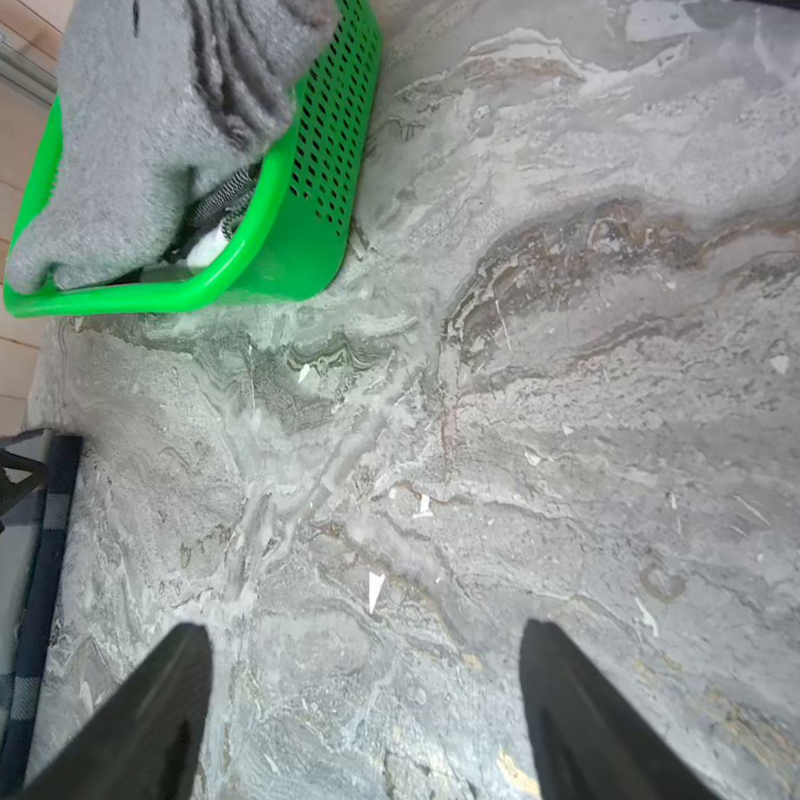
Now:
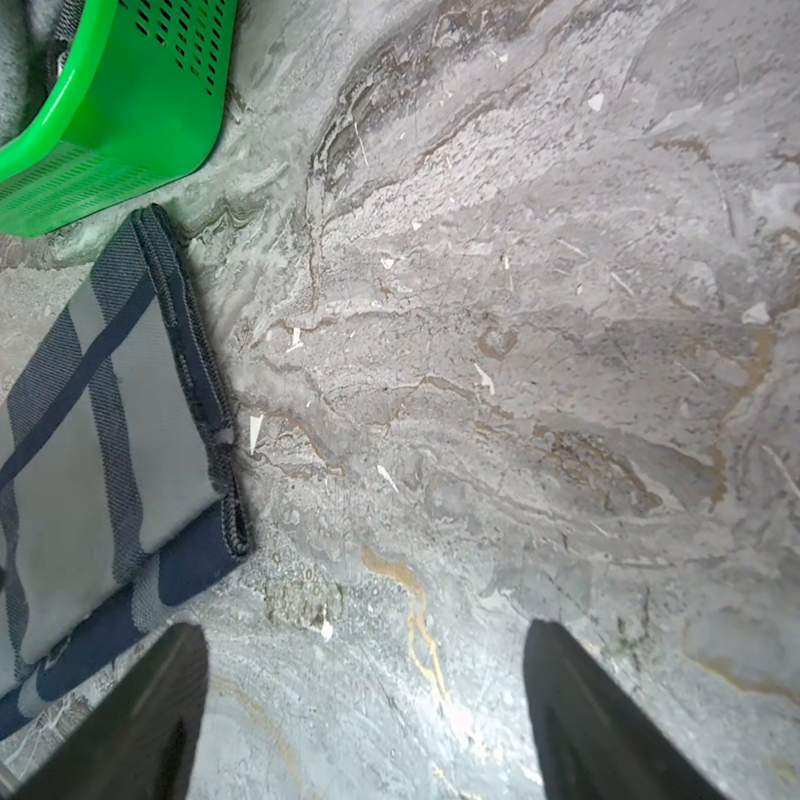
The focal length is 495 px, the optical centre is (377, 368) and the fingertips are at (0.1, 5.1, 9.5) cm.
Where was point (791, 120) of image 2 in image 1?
out of view
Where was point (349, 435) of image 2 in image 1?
[486, 628]
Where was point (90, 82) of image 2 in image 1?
[256, 252]
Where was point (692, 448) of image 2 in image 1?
out of view
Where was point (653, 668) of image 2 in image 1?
out of view
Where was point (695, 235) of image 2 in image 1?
out of view
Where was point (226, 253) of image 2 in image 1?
[344, 391]
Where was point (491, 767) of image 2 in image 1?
out of view
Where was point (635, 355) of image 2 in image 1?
out of view
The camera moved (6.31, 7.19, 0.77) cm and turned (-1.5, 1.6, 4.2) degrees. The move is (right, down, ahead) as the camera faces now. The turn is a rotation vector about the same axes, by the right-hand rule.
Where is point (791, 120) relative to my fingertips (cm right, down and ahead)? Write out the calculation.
In image 1: out of view, so can't triangulate
Estimated depth ~ 14.2 cm
Right of the camera ~ 11.9 cm
Down from the camera ~ -6.7 cm
Offset = (right, down, depth) - fingertips = (11.9, -6.7, 14.2) - (0.1, 5.1, 9.5) = (11.8, -11.8, 4.7) cm
Would closing now pinch that exact spot? no
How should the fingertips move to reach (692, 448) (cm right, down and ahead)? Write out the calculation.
In image 1: out of view, so can't triangulate
Estimated depth ~ 14.3 cm
Right of the camera = (x - centre x) * depth / focal length = (692 - 377) * 14.3 / 495 = 9.1 cm
Down from the camera = (y - centre y) * depth / focal length = (448 - 368) * 14.3 / 495 = 2.3 cm
Offset = (right, down, depth) - fingertips = (9.1, 2.3, 14.3) - (0.1, 5.1, 9.5) = (9.0, -2.8, 4.8) cm
Would closing now pinch that exact spot? no
